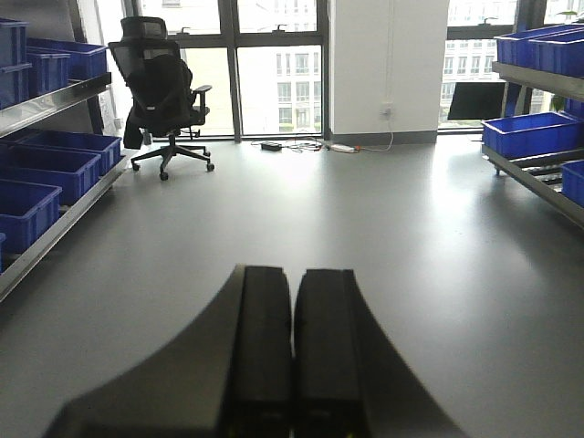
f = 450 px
depth from camera for the shelf at x=50, y=100
Reply in plain English.
Answer:
The distance between the lens and the shelf at x=50, y=100 is 6.7 ft.
depth from camera for the spot at x=262, y=236
Reply in plain English.
Answer:
The distance between the lens and the spot at x=262, y=236 is 7.6 ft.
depth from camera for the spot at x=385, y=265
Reply in plain English.
Answer:
The distance between the lens and the spot at x=385, y=265 is 6.6 ft.
depth from camera for the spot at x=163, y=37
Reply in plain English.
Answer:
The distance between the lens and the spot at x=163, y=37 is 10.2 ft.
depth from camera for the spot at x=358, y=36
Reply in plain English.
Answer:
The distance between the lens and the spot at x=358, y=36 is 12.0 ft.
depth from camera for the spot at x=151, y=165
Reply in plain English.
Answer:
The distance between the lens and the spot at x=151, y=165 is 11.5 ft.
